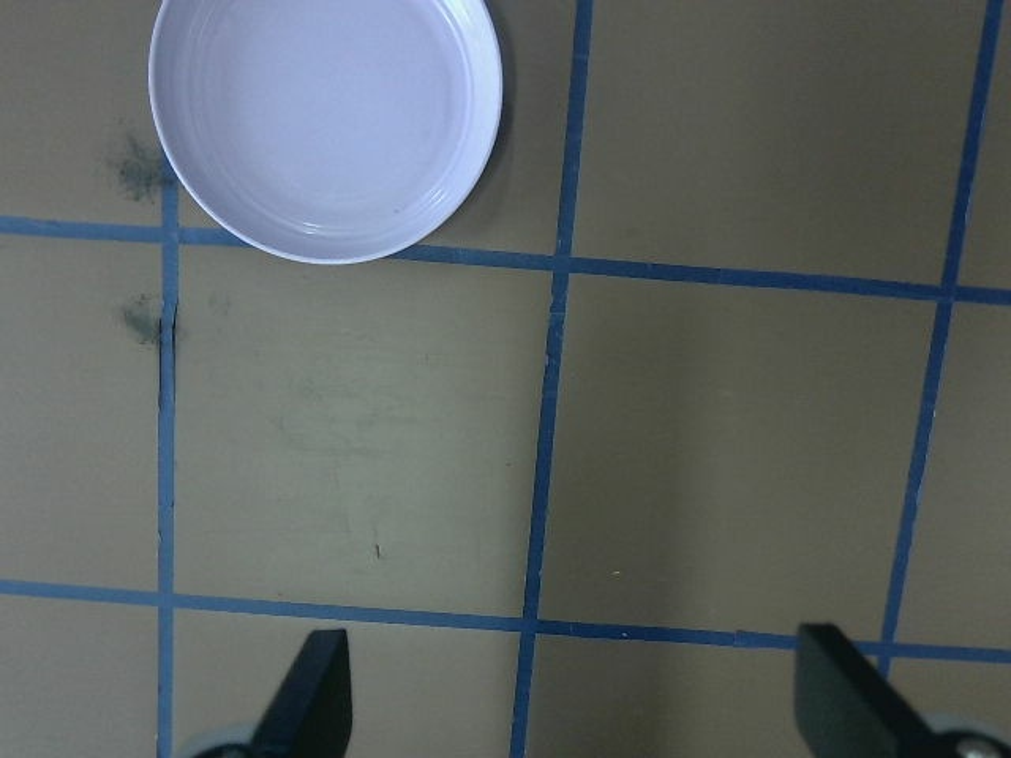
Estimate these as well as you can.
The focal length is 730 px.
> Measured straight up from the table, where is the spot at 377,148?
0.0 cm
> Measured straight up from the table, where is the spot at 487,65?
1.7 cm
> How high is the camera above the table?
45.4 cm
